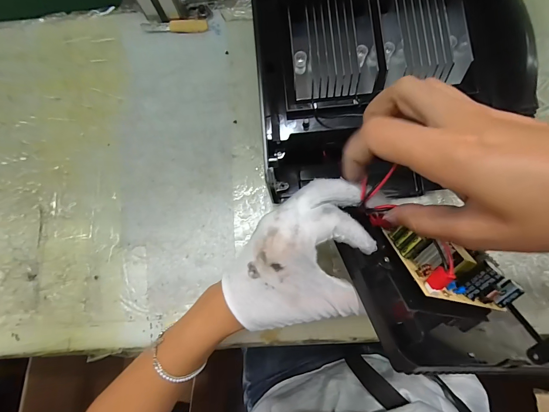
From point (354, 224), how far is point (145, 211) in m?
0.255

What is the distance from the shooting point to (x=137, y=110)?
36.4cm

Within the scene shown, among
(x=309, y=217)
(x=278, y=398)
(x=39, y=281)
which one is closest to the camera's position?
(x=309, y=217)

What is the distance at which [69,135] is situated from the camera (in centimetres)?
36.2

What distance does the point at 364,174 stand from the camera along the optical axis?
191 millimetres

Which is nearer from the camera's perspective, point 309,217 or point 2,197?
point 309,217

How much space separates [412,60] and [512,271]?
9.68 inches

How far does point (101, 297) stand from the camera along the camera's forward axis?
13.00 inches

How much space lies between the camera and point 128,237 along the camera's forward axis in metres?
0.339

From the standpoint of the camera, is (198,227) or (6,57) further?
(6,57)

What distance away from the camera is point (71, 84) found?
37.6 cm

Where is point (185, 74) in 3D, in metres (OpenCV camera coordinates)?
(-0.112, -0.165, 0.367)

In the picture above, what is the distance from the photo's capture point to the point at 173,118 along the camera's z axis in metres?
0.359

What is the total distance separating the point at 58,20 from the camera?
0.381 meters

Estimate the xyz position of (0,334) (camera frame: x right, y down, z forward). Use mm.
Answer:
(-307, 144, 328)

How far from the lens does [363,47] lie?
0.792ft

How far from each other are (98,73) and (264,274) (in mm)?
357

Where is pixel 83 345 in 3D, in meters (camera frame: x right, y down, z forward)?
(-0.213, 0.155, 0.327)

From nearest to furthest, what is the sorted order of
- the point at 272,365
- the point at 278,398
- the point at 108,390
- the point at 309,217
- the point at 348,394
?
the point at 309,217 < the point at 108,390 < the point at 348,394 < the point at 278,398 < the point at 272,365

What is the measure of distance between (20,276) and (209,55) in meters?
0.347

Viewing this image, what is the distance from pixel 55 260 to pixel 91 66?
0.246 metres

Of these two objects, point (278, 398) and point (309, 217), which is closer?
point (309, 217)

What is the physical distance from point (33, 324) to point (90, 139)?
22.3 centimetres
